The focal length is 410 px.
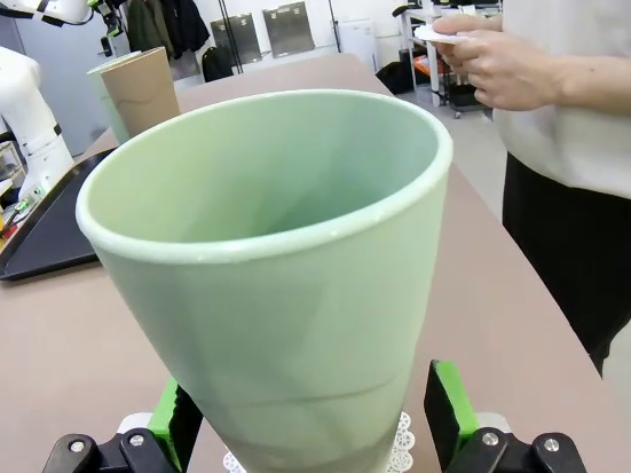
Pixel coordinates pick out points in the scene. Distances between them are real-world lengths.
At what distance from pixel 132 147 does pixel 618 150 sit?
17.56 inches

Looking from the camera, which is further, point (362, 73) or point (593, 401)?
point (362, 73)

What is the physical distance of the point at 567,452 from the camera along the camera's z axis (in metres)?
0.08

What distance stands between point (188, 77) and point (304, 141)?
175.49 inches

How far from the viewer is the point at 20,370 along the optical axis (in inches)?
10.55

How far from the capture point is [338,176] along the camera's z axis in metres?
0.12

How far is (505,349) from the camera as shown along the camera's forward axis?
21.5 cm

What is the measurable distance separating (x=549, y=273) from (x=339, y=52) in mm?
3902

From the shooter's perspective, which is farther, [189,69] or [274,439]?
[189,69]

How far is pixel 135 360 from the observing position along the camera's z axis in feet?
0.86

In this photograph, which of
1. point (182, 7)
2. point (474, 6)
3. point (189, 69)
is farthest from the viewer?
point (189, 69)

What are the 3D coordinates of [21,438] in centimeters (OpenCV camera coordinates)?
(-20.6, 13.9, 21.3)

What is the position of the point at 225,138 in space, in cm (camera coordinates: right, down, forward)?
(-2.7, -3.0, 12.1)

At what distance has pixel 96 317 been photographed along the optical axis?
1.006ft

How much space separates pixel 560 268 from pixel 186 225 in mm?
532

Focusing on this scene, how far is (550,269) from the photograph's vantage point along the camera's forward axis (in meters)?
0.52

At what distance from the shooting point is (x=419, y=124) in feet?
0.31

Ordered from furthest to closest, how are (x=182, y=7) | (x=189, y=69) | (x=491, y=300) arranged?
(x=189, y=69) → (x=182, y=7) → (x=491, y=300)

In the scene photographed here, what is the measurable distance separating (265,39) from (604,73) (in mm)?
4052

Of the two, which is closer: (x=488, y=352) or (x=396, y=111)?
(x=396, y=111)

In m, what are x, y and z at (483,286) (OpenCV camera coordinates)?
(0.112, 0.033, 0.258)

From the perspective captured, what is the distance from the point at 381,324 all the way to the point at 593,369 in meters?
0.19

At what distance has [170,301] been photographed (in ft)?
0.22
